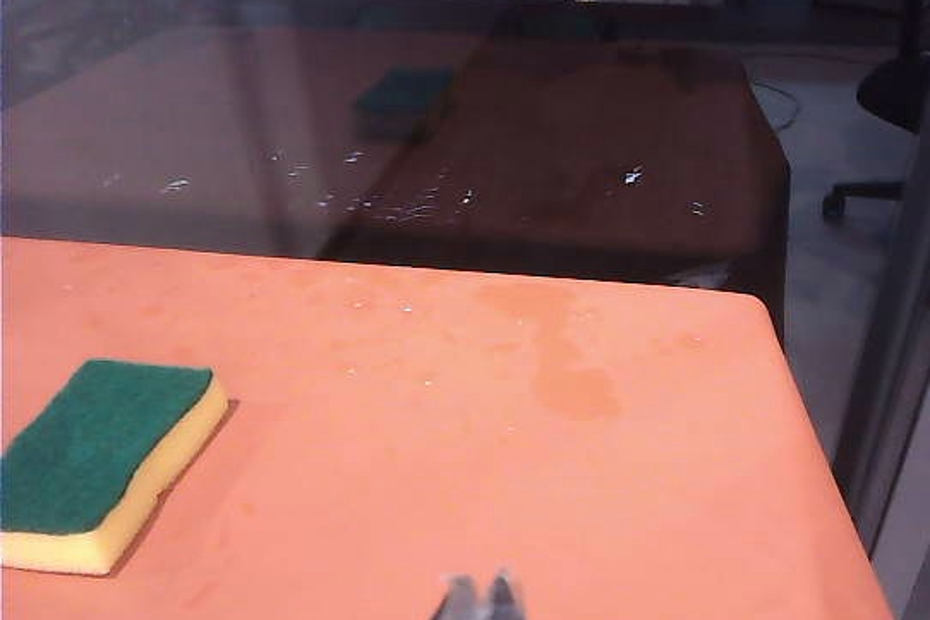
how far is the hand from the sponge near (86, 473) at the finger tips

roughly 12.1 inches

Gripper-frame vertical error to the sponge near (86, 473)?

down 6.4 inches

